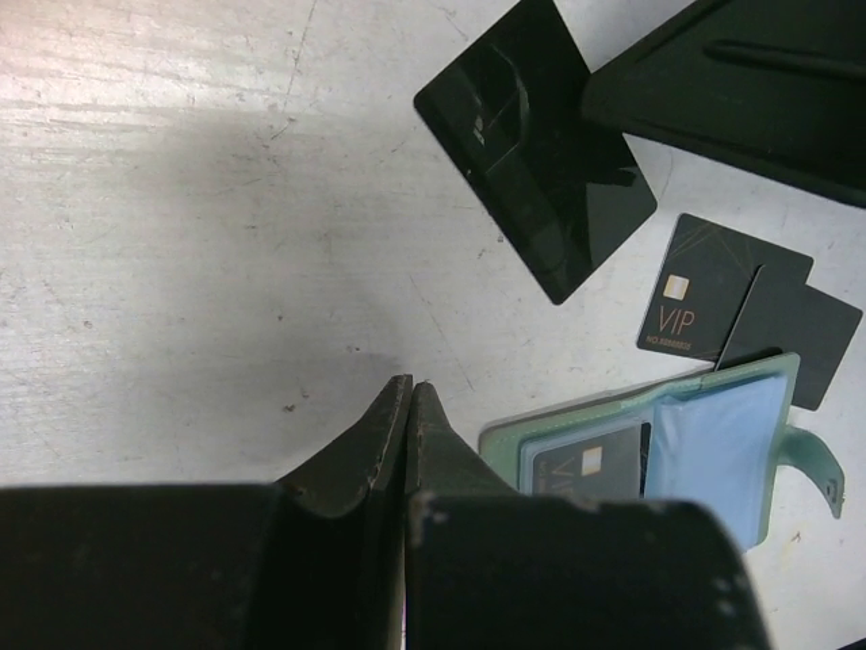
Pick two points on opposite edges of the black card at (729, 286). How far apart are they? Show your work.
Real size ≈ 5.2 cm
Edge pixels: (705, 358), (747, 236)
Apparent size = √((747 - 705)² + (358 - 236)²) = 129 px
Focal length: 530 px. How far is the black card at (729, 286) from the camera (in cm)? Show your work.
Depth = focal length × real size / apparent size = 530 × 5.2 / 129 = 21.4 cm
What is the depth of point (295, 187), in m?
0.14
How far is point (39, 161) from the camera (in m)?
0.12
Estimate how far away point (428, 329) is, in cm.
17.2
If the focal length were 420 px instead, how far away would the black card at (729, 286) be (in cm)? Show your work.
Depth = focal length × real size / apparent size = 420 × 5.2 / 129 = 16.9 cm
